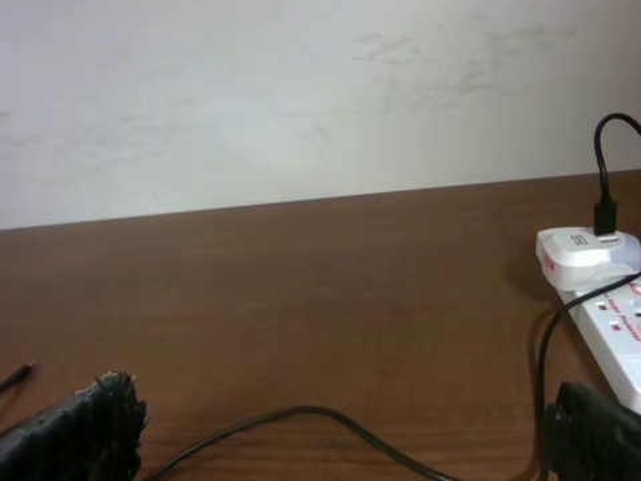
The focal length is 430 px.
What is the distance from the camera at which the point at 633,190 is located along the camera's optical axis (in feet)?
1.657

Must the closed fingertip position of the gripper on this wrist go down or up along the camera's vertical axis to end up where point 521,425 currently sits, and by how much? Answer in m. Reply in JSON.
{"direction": "down", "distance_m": 0.083}

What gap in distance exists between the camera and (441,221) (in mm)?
517

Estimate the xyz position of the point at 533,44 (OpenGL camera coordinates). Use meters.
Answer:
(0.255, 0.234, -0.500)

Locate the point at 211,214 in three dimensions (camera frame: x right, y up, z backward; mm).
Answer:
(-157, 38, -644)

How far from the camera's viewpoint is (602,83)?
50.9 centimetres

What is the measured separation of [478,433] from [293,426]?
0.400 ft

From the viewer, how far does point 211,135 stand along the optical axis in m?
0.607

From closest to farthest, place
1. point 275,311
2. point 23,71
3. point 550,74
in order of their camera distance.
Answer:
point 275,311
point 550,74
point 23,71

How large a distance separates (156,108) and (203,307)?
1.014ft

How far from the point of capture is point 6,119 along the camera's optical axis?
632mm

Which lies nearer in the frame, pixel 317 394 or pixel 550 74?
pixel 317 394

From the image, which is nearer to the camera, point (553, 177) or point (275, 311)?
point (275, 311)

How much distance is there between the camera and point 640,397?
0.801 feet

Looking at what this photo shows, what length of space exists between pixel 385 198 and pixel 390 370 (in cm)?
32.0

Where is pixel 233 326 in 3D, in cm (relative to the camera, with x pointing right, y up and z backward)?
(-8.0, -8.0, -40.6)

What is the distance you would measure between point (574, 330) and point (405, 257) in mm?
181

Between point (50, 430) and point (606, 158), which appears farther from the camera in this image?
point (606, 158)

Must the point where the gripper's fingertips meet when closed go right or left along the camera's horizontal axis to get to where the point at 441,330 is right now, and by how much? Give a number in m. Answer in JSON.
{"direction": "right", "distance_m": 0.094}

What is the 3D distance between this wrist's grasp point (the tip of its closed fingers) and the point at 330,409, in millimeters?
223

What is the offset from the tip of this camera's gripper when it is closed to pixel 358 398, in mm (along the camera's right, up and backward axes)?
(21, -78, -212)

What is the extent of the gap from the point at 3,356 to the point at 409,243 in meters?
0.416

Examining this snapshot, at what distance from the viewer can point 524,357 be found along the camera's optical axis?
31.2 centimetres

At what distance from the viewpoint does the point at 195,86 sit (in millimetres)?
576

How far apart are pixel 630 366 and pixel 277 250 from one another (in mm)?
365

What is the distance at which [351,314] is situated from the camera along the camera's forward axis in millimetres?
391

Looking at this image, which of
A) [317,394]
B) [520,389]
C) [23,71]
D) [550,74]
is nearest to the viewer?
[520,389]
